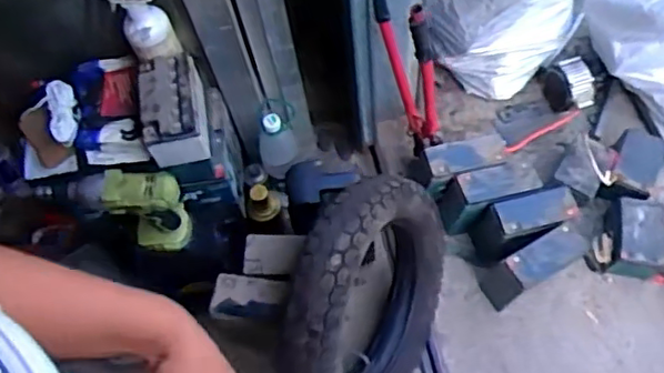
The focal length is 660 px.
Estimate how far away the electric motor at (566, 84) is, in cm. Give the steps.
Endpoints: (568, 58), (568, 109)
Actual size ~ 12.5 cm
Apparent size = 109 - 58 = 51 px
Distance from the camera = focal length * actual size / apparent size = 660 * 12.5 / 51 = 161.8 cm
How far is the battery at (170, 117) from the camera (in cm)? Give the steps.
Endpoints: (164, 57), (176, 165)
Actual size ~ 17.1 cm
Apparent size = sqrt((176 - 164)**2 + (165 - 57)**2) = 109 px
Distance from the camera = focal length * actual size / apparent size = 660 * 17.1 / 109 = 103.5 cm
